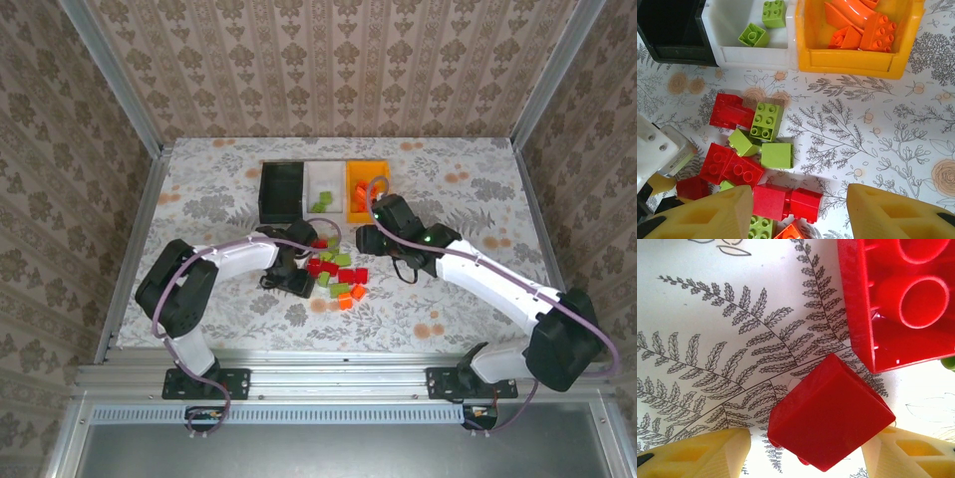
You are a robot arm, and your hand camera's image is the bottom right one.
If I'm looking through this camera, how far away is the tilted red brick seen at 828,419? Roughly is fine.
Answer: Approximately 7 cm.
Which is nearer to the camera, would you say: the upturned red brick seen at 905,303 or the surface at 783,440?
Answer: Looks like the upturned red brick seen at 905,303.
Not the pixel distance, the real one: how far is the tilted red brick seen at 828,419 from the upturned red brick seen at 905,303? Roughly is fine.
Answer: Estimated: 4 cm.
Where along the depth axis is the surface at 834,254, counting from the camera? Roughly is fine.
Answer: 6 cm.
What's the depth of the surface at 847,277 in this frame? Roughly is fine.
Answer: The surface at 847,277 sits about 6 cm away.
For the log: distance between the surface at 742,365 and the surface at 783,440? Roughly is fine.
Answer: About 3 cm.
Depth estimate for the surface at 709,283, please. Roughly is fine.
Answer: I'd estimate 6 cm.
